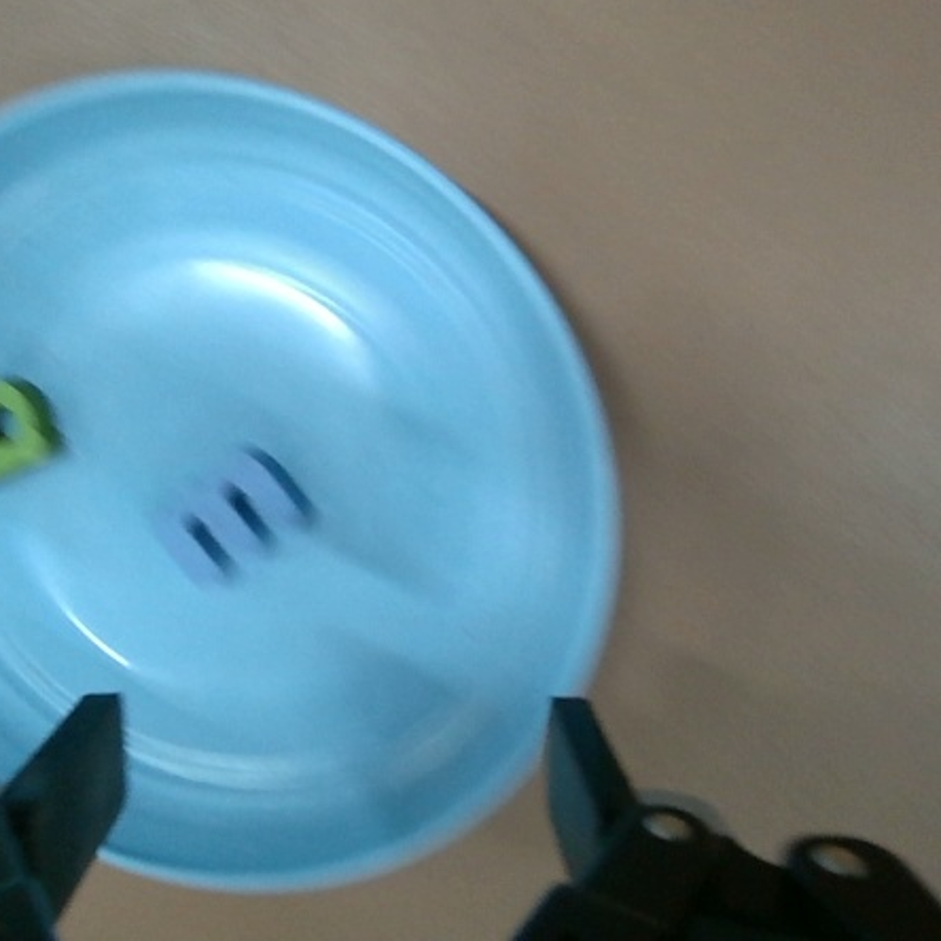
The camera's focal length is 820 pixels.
Imagine looking back at the camera from the far side of the scene. Would the green letter at pixel x=5, y=431 be on your right or left compared to the blue letter at pixel x=236, y=513? -> right
Which way would a fan aimed from the blue letter at pixel x=236, y=513 at the green letter at pixel x=5, y=431 push the air, right or left as seen by the camera? -> left
